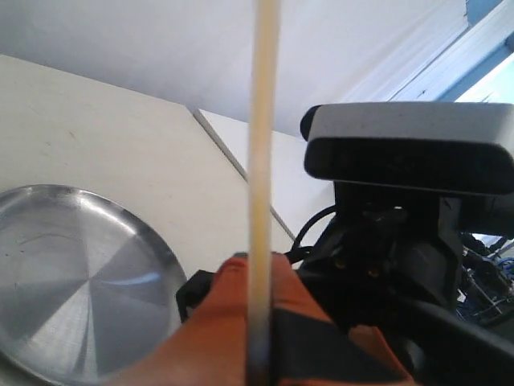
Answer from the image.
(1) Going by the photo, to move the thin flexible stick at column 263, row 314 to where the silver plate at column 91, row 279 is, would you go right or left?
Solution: Left.
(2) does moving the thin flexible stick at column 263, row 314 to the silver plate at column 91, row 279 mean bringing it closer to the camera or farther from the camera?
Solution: Farther.
